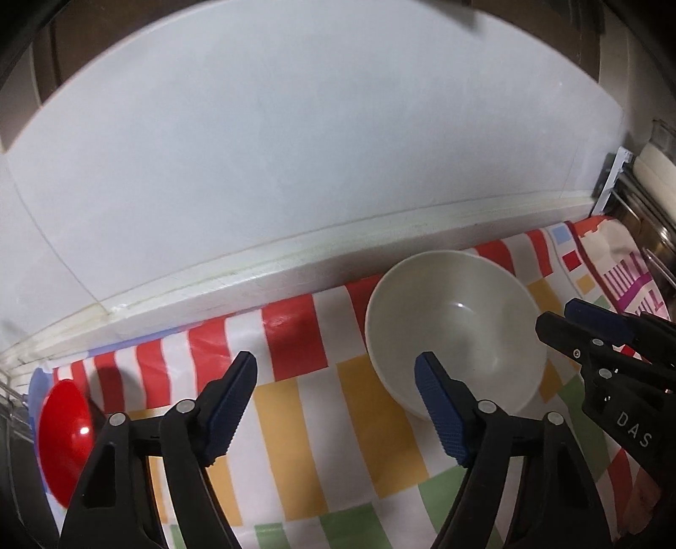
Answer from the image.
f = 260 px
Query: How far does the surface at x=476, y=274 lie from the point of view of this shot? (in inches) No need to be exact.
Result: 6 in.
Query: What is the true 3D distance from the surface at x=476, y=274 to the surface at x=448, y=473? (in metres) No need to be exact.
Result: approx 0.14 m
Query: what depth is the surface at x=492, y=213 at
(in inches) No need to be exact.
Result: It's roughly 8 in from the lens.
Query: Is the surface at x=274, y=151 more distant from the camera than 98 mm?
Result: yes
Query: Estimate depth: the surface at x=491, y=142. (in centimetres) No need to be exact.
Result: The surface at x=491, y=142 sits about 16 cm away.
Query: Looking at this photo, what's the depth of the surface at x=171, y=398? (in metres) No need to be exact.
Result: Looks like 0.16 m.
